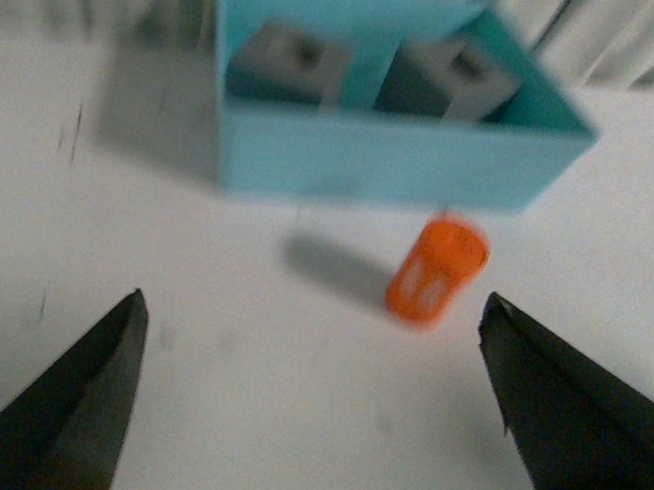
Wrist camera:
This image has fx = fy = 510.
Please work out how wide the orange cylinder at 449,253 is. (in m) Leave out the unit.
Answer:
0.039
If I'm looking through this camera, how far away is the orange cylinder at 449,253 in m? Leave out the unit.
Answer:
0.319
